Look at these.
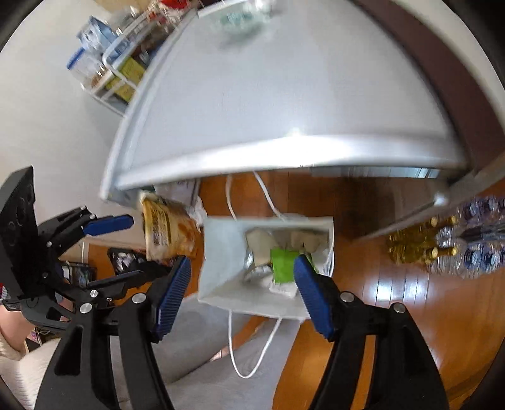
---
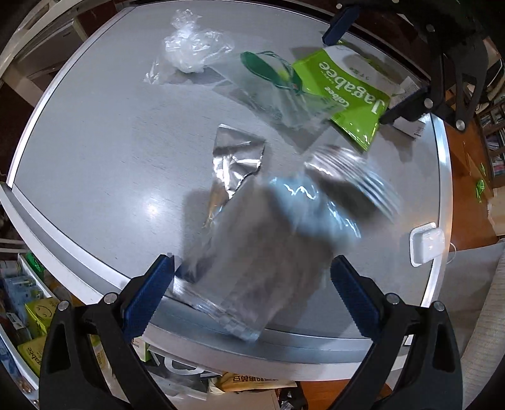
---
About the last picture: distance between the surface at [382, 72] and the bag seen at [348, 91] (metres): 0.063
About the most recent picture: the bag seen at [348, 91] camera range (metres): 0.126
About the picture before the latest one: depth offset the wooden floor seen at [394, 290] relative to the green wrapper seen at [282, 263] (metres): 0.132
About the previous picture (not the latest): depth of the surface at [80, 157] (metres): 0.492
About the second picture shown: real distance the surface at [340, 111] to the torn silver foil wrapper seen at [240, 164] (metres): 0.086
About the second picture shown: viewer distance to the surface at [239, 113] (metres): 0.128
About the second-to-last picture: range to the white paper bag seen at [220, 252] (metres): 0.410
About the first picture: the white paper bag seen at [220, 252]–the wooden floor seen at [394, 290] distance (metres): 0.750
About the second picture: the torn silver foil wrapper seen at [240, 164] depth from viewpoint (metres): 0.123
